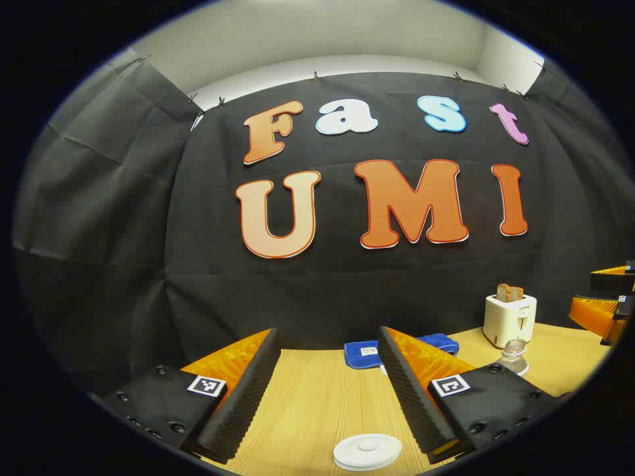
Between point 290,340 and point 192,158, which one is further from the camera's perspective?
point 192,158

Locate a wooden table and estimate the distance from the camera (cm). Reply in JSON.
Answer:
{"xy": [313, 403], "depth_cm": 33.2}

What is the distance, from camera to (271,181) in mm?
703

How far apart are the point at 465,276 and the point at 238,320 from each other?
798 mm

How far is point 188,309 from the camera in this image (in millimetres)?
670

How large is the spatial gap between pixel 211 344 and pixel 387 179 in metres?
0.95

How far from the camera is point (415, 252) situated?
0.61 meters

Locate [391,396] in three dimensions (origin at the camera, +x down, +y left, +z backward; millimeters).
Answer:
(401, -161, -322)

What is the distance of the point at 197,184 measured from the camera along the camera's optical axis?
0.73 m

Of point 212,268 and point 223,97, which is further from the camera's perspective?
point 223,97

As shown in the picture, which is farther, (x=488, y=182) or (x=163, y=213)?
(x=163, y=213)

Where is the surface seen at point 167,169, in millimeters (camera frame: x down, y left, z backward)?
(-337, 648, -701)

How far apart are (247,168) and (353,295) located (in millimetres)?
635

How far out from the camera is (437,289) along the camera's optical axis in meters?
0.58

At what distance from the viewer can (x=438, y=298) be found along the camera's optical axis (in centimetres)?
58.2

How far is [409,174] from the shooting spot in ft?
2.09

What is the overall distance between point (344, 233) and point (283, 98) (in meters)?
0.75

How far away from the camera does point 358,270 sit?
2.133ft
